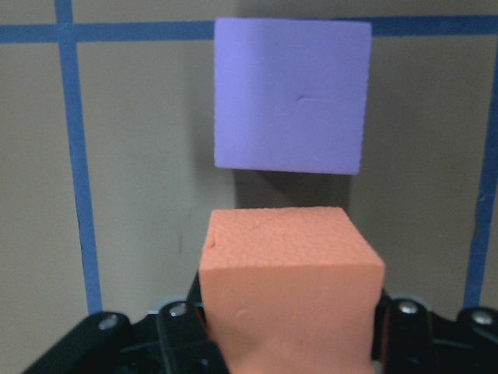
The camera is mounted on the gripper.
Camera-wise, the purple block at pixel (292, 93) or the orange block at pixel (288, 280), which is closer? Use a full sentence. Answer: Comparing the purple block at pixel (292, 93) and the orange block at pixel (288, 280), the smaller distance from the camera belongs to the orange block.
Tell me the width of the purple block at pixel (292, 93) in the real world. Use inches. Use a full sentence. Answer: For the purple block at pixel (292, 93), the width is 2.4 inches.
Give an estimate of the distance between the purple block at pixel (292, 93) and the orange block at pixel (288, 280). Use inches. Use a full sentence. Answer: The purple block at pixel (292, 93) and the orange block at pixel (288, 280) are 2.9 inches apart.
